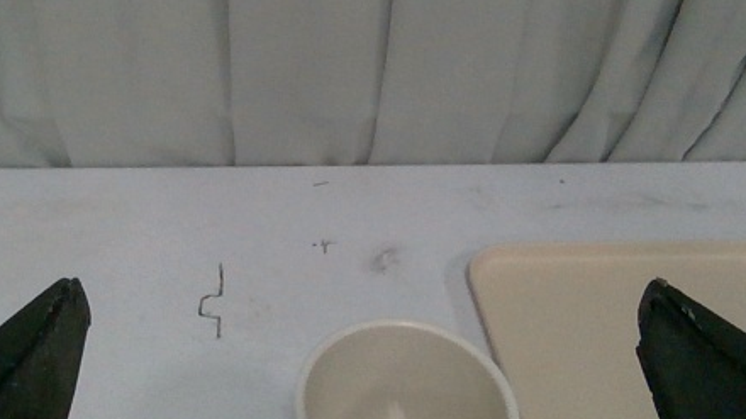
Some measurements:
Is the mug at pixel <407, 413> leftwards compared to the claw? No.
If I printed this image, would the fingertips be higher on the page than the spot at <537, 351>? Yes.
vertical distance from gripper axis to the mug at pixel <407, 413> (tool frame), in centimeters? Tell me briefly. Shift 24 cm down to line up.
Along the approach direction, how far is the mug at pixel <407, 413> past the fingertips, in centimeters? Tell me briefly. 17 cm along the approach axis.
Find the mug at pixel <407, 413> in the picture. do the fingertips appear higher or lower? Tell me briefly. The fingertips are higher in the picture.
